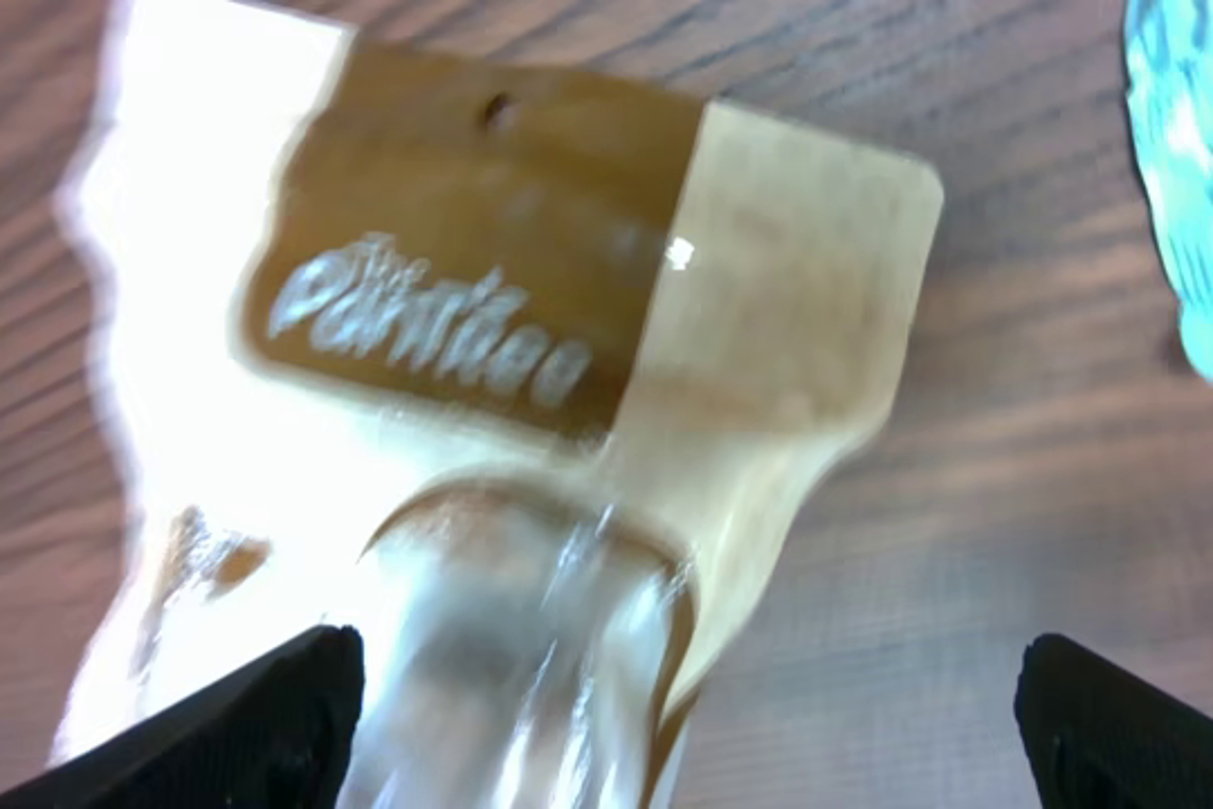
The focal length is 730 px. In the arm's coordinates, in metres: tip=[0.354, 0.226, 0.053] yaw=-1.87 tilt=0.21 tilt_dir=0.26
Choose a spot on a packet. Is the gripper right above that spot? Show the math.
Packet: at (508, 295)
Going straight down, the gripper lands at: (727, 499)
Error right in the image ≈ -0.044 m
Error up in the image ≈ 0.041 m
Image right, in the arm's axes = (cos(yaw), sin(yaw)) = (cos(-1.87), sin(-1.87)) = (-0.295, -0.956)
Image up, in the arm's axes = (-sin(yaw), cos(yaw)) = (0.956, -0.295)
Move = error right * image right + error up * image up = -0.044 * (-0.295, -0.956) + 0.041 * (0.956, -0.295) = (0.052, 0.030) m
Goal = tip + move = (0.354, 0.226) + (0.052, 0.030) = (0.406, 0.256) m
Length of the move = sqrt(0.052^2 + 0.030^2) = 0.060 m
Lined up (within 0.02 m)? 0.060 >= 0.02, so no
